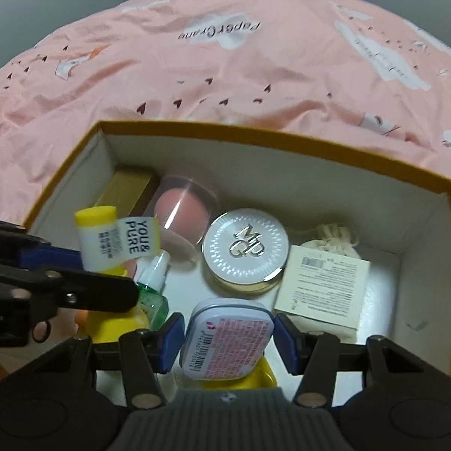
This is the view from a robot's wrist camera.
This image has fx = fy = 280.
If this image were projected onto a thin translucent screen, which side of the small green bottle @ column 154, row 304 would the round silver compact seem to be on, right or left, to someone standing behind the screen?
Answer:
left
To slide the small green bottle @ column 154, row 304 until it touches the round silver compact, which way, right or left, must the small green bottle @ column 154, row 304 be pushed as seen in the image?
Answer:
right
